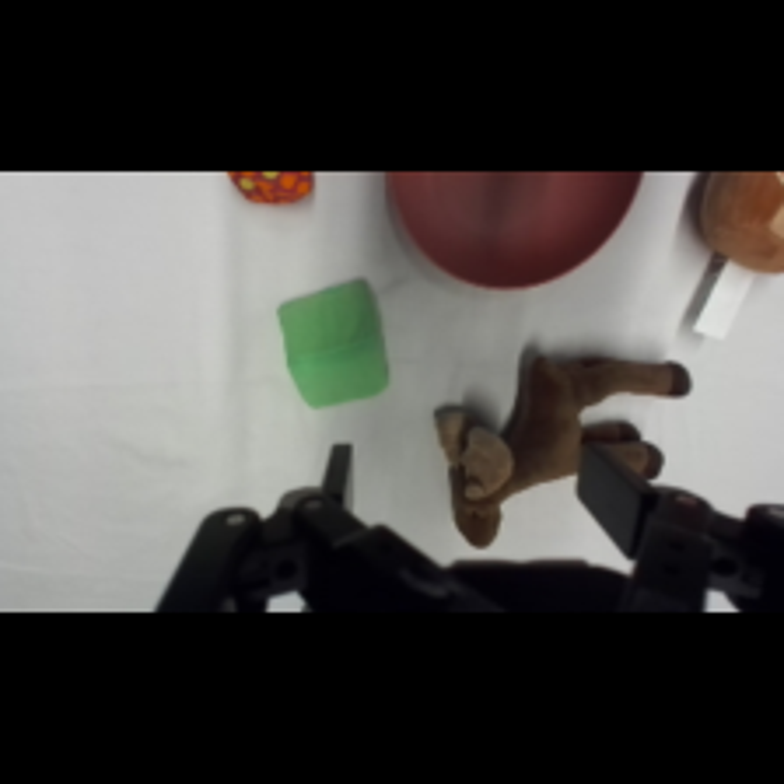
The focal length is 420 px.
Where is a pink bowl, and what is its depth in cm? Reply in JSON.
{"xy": [512, 225], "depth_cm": 35.1}
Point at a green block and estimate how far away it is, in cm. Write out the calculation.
Position in the image: (334, 344)
Endpoints: (324, 290), (346, 400)
Size in the image = √((346 − 324)² + (400 − 290)²) = 112 px
Physical size ≈ 9.6 cm
Depth = focal length × physical size / size in the image = 420 × 9.6 / 112 = 36.0 cm
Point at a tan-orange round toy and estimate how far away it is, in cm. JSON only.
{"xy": [750, 211], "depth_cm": 29.1}
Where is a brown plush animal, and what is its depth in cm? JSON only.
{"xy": [551, 432], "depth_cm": 35.9}
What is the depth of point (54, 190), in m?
0.346
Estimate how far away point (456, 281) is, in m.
0.369
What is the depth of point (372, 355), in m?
0.346
